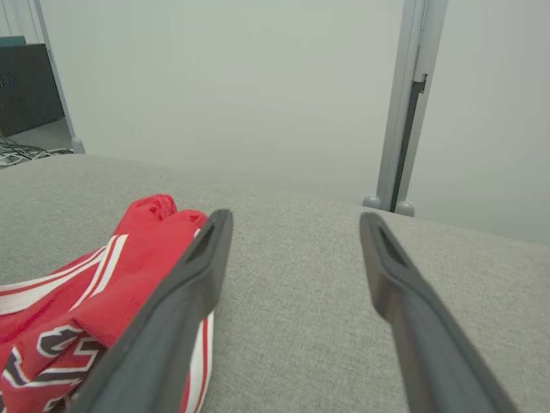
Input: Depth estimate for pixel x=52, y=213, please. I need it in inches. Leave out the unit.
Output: 15.6
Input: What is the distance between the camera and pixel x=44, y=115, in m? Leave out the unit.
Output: 2.013
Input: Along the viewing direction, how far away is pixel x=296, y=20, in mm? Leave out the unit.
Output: 607
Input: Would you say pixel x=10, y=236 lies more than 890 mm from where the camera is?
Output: no
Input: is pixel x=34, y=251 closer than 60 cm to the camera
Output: yes
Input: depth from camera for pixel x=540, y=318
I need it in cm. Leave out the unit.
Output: 23.9
